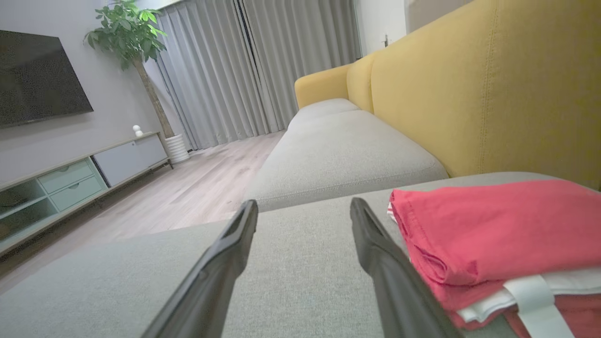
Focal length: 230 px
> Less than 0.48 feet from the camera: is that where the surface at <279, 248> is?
Nope.
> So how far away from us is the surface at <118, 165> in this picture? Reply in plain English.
Somewhere near 7.1 feet.
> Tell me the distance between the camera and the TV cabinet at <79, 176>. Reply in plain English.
Roughly 5.9 feet from the viewpoint.
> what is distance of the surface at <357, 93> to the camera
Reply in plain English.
The camera is 6.3 feet from the surface at <357, 93>.
